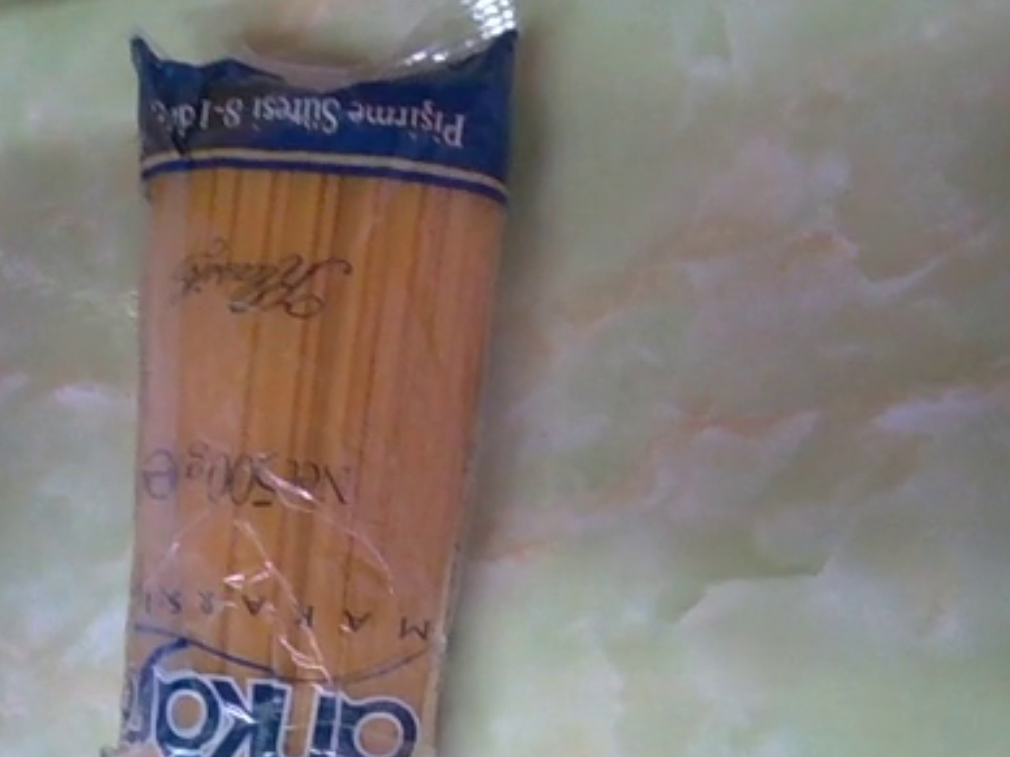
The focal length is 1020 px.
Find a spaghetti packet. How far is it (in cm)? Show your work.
Pixel: (329, 209)
Endpoints: (135, 554), (455, 569)
Size in the image = √((455 - 135)² + (569 - 554)²) = 320 px
Real size ≈ 6.0 cm
Depth = focal length · real size / size in the image = 1020 · 6.0 / 320 = 19.1 cm
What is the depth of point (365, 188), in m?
0.18
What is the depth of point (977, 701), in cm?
16.8
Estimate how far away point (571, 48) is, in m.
0.20
